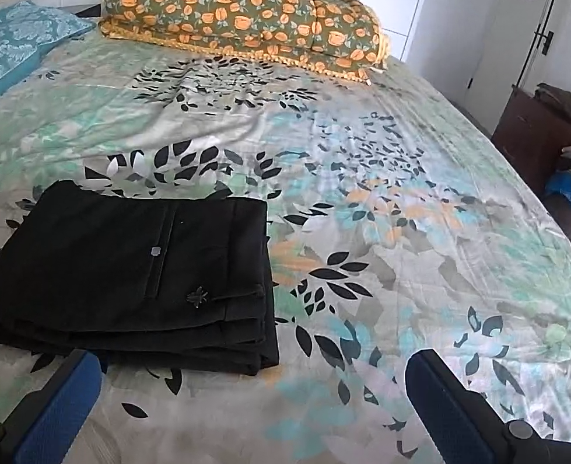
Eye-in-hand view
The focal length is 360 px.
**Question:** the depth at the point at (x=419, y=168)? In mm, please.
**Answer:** 693 mm or so.

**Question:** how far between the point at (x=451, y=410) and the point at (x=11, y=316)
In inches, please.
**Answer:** Somewhere around 13.0 in.

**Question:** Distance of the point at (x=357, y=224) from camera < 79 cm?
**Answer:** Yes

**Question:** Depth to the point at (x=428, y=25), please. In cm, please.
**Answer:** I'd say 240.1 cm.

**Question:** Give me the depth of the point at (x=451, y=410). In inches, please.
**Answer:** It's roughly 3.0 in from the lens.

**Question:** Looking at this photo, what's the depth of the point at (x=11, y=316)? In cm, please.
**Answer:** The depth is 24.4 cm.

